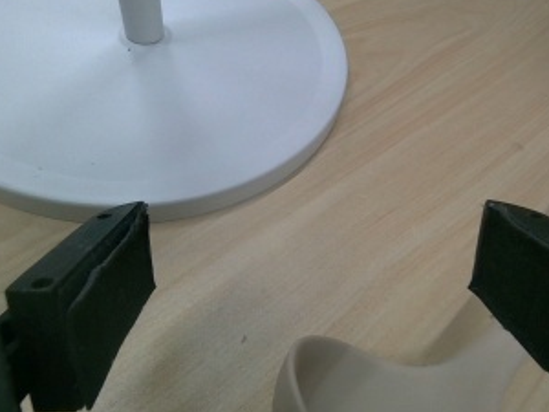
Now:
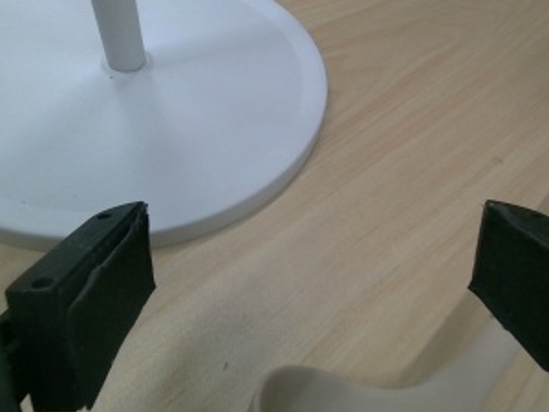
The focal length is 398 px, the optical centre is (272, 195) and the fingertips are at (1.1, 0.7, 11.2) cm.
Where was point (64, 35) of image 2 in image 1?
[82, 6]
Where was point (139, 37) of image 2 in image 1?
[159, 11]
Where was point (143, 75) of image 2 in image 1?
[161, 49]
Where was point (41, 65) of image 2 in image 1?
[58, 34]
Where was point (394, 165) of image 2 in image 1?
[413, 147]
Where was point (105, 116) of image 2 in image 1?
[122, 88]
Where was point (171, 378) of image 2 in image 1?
[188, 349]
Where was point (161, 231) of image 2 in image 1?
[179, 202]
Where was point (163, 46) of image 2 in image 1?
[182, 21]
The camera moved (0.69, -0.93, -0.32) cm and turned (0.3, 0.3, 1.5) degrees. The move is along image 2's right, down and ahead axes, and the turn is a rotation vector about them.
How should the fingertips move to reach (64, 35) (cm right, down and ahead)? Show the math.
Match in image 1: (82, 6)
Lens distortion: small
With the camera's turn undone = (82, 6) rotated by (-0.3, -0.3, -1.5) degrees = (75, 13)
Disparity in y = 13 - 35 = -22 px
Pixels from centre = 13 - 195 = -182 px
Depth = (focal length × move down - pixels from centre × move ahead) / disparity = (398 × (-0.93) - (-182) × (-0.32)) / (-22) = (-370.14 - 58.24) / (-22) = -428.38 / (-22) = 19.5 cm
Right of the camera = (x - centre x) × depth / focal length = (64 - 272) × 19.5 / 398 = -10.2 cm
Down from the camera = (y - centre y) × depth / focal length = (35 - 195) × 19.5 / 398 = -7.8 cm
Offset = (right, down, depth) - fingertips = (-10.2, -7.8, 19.5) - (1.1, 0.7, 11.2) = (-11.3, -8.5, 8.3) cm
Would the fingertips close on that exact spot? no
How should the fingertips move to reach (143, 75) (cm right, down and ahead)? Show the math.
Match in image 1: (161, 49)
Lens distortion: small
With the camera's turn undone = (161, 49) rotated by (-0.3, -0.3, -1.5) degrees = (155, 54)
Disparity in y = 54 - 75 = -21 px
Pixels from centre = 54 - 195 = -141 px
Depth = (focal length × move down - pixels from centre × move ahead) / disparity = (398 × (-0.93) - (-141) × (-0.32)) / (-21) = (-370.14 - 45.12) / (-21) = -415.26 / (-21) = 19.8 cm
Right of the camera = (x - centre x) × depth / focal length = (143 - 272) × 19.8 / 398 = -6.4 cm
Down from the camera = (y - centre y) × depth / focal length = (75 - 195) × 19.8 / 398 = -6.0 cm
Offset = (right, down, depth) - fingertips = (-6.4, -6.0, 19.8) - (1.1, 0.7, 11.2) = (-7.5, -6.7, 8.6) cm
Would the fingertips close on that exact spot? no
